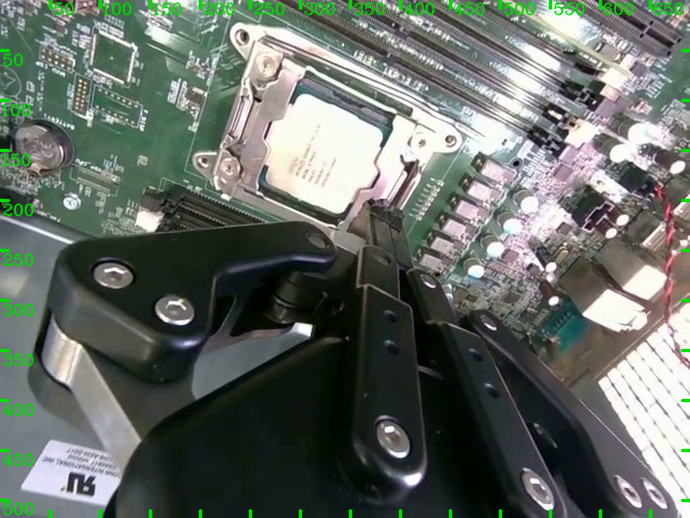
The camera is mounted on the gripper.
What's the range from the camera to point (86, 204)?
20.4 centimetres.
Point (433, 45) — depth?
16.2 centimetres.
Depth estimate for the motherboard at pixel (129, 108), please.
17.9 centimetres.
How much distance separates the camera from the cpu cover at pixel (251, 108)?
17.2 centimetres.
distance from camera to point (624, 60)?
16.2 centimetres.
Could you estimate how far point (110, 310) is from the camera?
6.7 centimetres.
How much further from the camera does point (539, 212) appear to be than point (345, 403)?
13.0 centimetres.
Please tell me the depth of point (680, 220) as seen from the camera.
18.6 centimetres.
